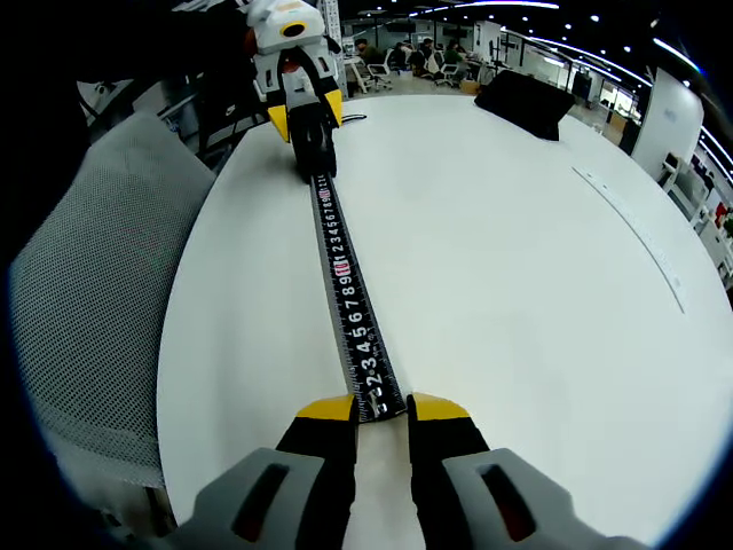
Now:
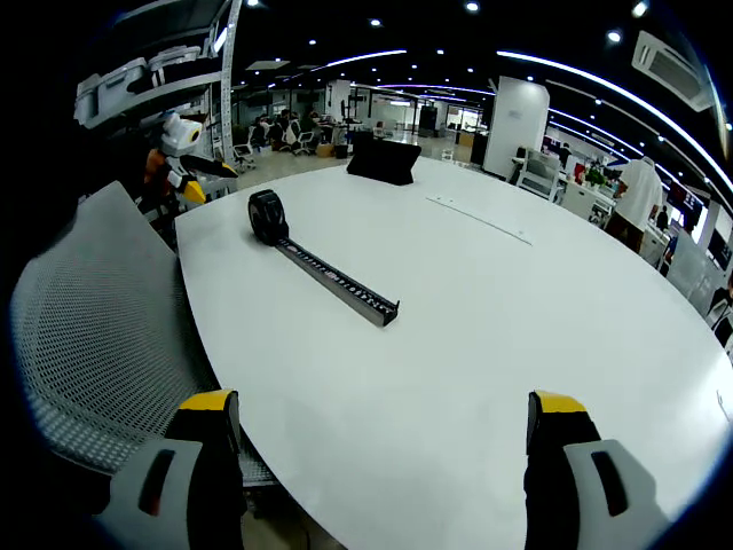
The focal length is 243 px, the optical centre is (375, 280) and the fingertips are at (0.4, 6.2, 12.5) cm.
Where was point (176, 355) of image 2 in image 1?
[148, 305]
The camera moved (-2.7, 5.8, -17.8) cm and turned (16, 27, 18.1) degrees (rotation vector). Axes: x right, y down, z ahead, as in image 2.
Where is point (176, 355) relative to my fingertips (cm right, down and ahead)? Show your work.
In image 1: (148, 305)
Lens distortion: too large to triangulate
Estimated depth ~ 20.3 cm
Right of the camera ~ -23.3 cm
Down from the camera ~ 8.9 cm
From the fingertips = (right, down, depth) - fingertips = (-23.3, 8.9, 20.3) - (0.4, 6.2, 12.5) = (-23.7, 2.7, 7.8) cm
Would the fingertips close on that exact spot? no
